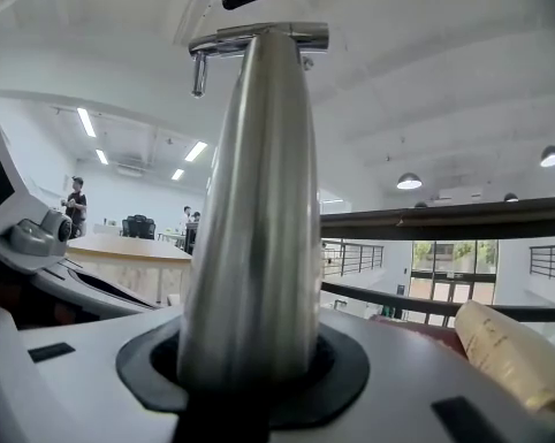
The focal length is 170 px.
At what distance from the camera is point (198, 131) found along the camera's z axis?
2009 millimetres

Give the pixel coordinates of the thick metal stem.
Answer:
(256, 222)

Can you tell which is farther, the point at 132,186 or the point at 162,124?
the point at 132,186

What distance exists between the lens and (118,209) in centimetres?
449.0

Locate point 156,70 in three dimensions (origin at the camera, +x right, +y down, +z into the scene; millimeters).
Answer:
(-1519, -2034, 1479)

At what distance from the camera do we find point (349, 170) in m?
5.055

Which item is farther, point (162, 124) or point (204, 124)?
point (204, 124)

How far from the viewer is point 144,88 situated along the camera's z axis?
56.27 inches

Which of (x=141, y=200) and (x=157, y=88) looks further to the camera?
(x=141, y=200)

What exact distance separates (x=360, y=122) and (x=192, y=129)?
363.8 centimetres

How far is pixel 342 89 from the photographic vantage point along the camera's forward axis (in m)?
2.778

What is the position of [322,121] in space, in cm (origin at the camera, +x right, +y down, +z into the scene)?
(111.0, -227.3, 368.3)

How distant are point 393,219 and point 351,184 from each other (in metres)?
5.253

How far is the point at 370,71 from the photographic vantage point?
7.631ft

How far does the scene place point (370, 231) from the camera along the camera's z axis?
0.492 meters

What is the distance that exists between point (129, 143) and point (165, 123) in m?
4.213

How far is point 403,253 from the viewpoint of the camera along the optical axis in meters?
6.537

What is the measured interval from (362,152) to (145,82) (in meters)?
5.208
